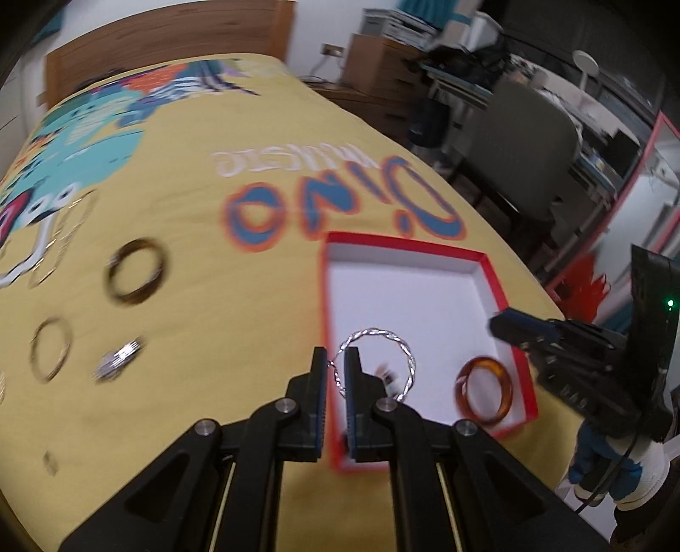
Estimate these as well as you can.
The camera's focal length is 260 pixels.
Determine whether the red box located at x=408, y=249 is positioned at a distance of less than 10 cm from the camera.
Nope

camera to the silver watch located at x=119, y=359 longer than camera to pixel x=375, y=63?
Nope

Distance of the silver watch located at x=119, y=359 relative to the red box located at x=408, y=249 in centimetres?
30.3

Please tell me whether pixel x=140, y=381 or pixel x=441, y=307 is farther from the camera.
pixel x=441, y=307

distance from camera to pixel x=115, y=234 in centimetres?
22.2

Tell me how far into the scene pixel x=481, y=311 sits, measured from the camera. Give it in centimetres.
27.9

